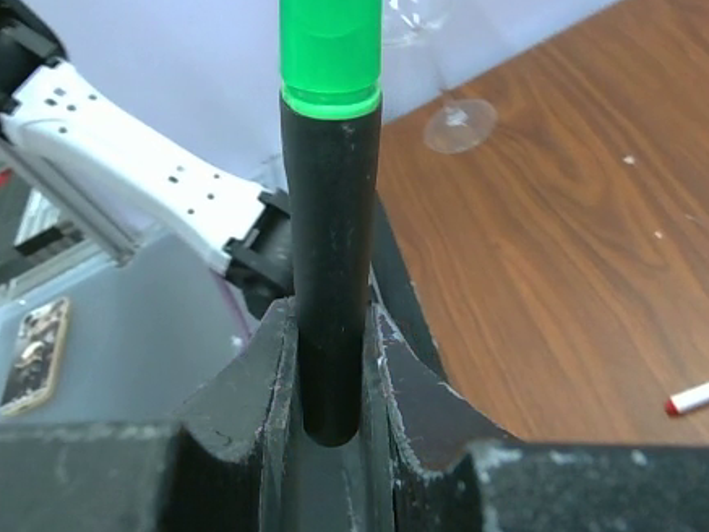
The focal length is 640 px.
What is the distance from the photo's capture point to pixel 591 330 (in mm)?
477

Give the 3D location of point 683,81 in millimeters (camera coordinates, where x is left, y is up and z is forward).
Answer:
(-302, 169, 580)

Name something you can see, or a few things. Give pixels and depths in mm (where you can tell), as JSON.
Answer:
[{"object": "black marker", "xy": [330, 245], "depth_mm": 109}, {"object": "clear stemmed glass", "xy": [459, 125]}]

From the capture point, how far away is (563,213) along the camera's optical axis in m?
0.552

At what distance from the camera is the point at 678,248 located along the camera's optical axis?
48.3 centimetres

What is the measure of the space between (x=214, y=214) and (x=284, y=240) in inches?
2.15

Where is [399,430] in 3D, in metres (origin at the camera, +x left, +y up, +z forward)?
(-0.005, -0.020, 0.079)

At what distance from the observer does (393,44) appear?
708 millimetres

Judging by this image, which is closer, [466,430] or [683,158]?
[466,430]

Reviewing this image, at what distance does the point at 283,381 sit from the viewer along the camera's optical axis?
0.317ft

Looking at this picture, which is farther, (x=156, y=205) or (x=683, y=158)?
(x=683, y=158)

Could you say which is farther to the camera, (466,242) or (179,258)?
(179,258)

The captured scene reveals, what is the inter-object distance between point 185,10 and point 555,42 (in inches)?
15.84

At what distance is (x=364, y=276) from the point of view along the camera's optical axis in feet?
0.386

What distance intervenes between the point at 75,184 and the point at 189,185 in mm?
347

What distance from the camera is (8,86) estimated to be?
1.440ft

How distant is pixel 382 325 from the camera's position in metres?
0.125

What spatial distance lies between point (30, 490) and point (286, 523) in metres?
0.058
